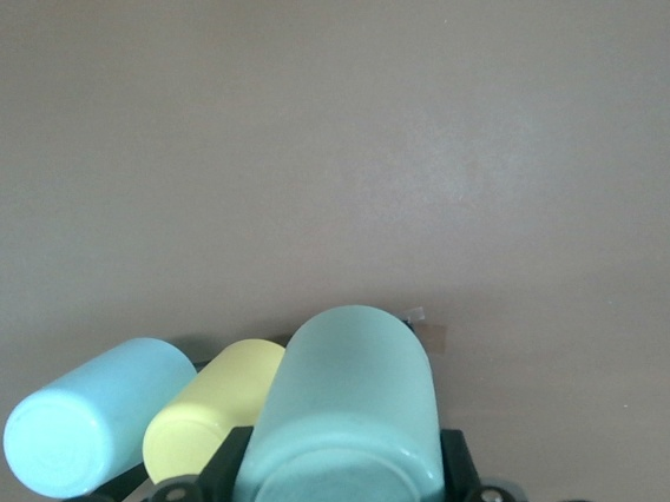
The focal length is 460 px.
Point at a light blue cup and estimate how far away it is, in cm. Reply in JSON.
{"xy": [339, 482], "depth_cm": 11.1}
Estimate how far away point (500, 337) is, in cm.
37.1
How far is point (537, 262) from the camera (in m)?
0.365
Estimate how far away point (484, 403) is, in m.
0.377
